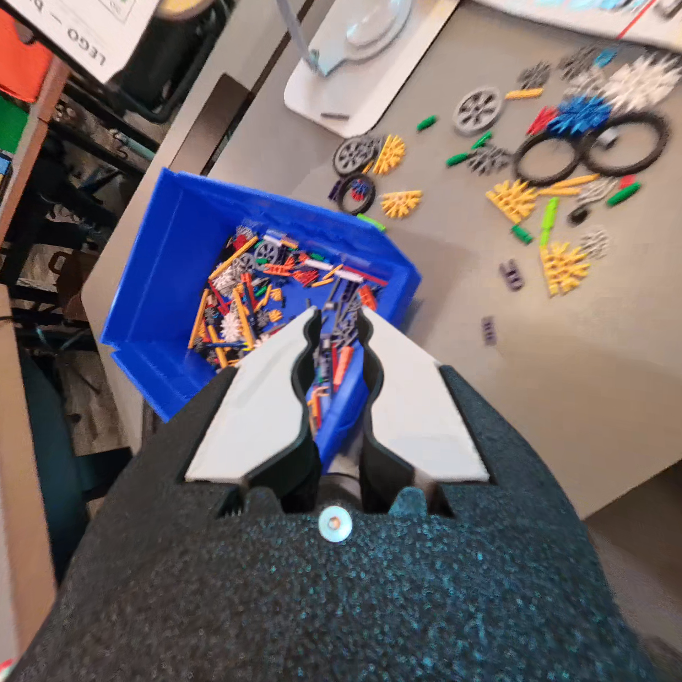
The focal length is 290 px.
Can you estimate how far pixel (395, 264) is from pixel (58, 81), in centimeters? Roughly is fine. 167 cm
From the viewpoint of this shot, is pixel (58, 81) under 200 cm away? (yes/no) yes
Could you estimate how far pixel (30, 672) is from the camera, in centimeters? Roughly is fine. 4 cm
